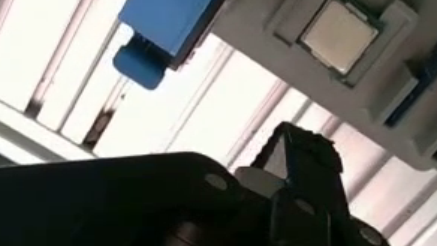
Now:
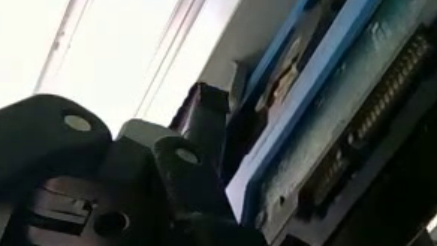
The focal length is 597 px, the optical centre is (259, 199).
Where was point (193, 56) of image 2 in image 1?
out of view
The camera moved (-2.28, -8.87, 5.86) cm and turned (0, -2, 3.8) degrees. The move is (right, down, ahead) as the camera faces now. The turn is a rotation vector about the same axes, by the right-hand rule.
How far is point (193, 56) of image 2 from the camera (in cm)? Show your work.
Match in image 1: out of view, so can't triangulate
Depth by eye ≈ 25.4 cm
